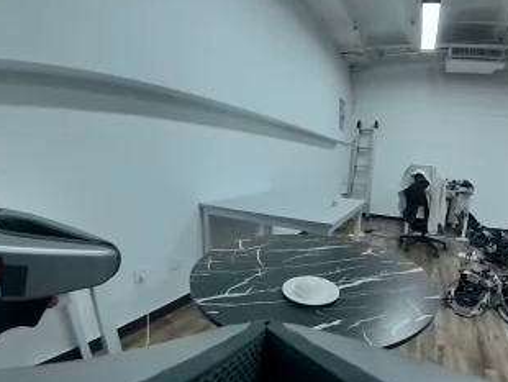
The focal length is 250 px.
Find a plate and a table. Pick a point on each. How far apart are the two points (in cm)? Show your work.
Plate: at (313, 292), depth ≈ 64.5 cm
Table: at (238, 272), depth ≈ 76.5 cm
Offset across the image ≈ 22.1 cm
Depth offset = 76.5 − 64.5 = 12.0 cm
Total distance = √(offset across the image² + depth offset²) = √(22.1² + 12.0²) = 25.1 cm
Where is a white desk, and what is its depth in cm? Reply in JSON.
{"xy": [269, 213], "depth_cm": 150.3}
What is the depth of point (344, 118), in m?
4.38
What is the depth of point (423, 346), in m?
1.26
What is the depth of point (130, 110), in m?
1.24
